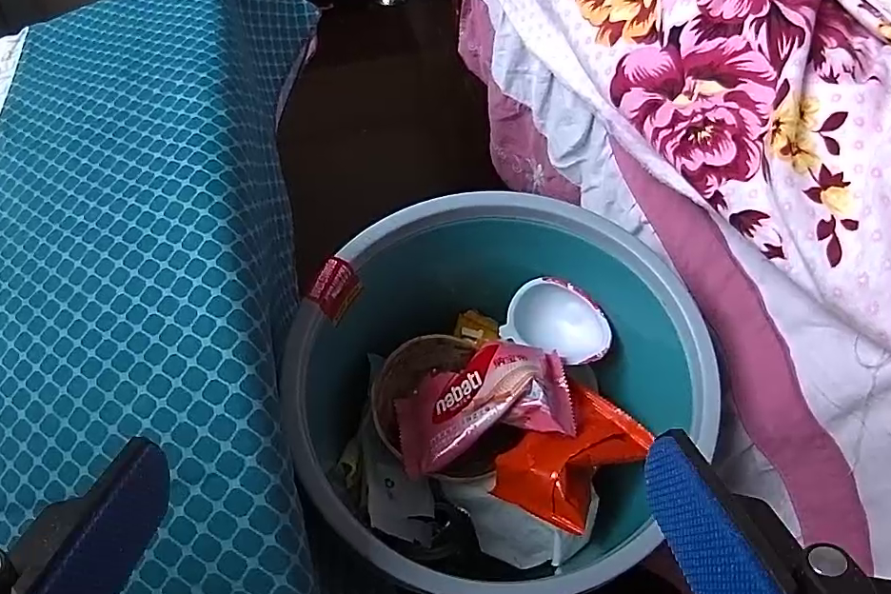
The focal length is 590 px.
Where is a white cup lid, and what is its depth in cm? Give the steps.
Position in the image: (556, 319)
Edge pixels: (511, 300), (612, 342)
Span in pixels = √((612 − 511)² + (342 − 300)²) = 109 px
True span ≈ 7.4 cm
Distance = focal length × true span / span in pixels = 590 × 7.4 / 109 = 40.1 cm
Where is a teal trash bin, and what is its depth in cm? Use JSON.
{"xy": [684, 319], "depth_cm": 30.2}
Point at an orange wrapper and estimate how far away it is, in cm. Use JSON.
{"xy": [561, 463], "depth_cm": 30.2}
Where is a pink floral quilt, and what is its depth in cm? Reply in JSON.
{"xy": [844, 64], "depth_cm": 23.7}
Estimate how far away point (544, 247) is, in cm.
36.9
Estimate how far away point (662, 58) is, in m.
0.325
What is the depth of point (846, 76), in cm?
23.1
